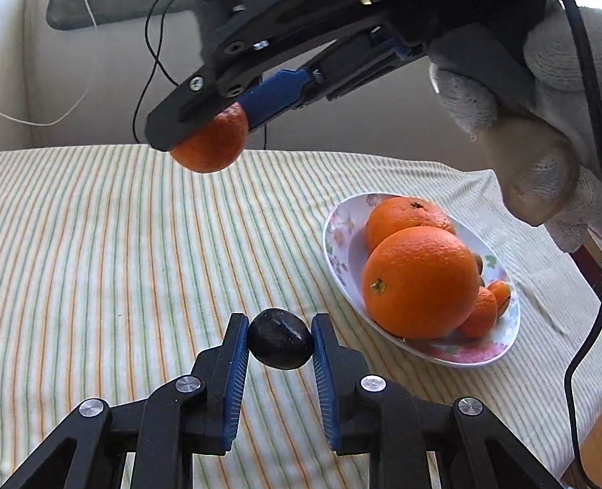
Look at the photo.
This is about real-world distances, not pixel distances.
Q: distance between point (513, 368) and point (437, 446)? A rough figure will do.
Straight line: 21 centimetres.
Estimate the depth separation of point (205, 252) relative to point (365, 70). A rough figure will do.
It's 9 centimetres farther away.
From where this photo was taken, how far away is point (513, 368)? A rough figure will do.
Close to 21 centimetres.
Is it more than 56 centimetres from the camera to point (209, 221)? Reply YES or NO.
NO.
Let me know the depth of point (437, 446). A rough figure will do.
Its depth is about 6 centimetres.
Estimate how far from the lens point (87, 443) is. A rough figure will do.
Point (87, 443) sits about 5 centimetres away.
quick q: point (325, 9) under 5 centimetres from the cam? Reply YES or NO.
NO.
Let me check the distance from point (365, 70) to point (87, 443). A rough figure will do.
They're about 17 centimetres apart.
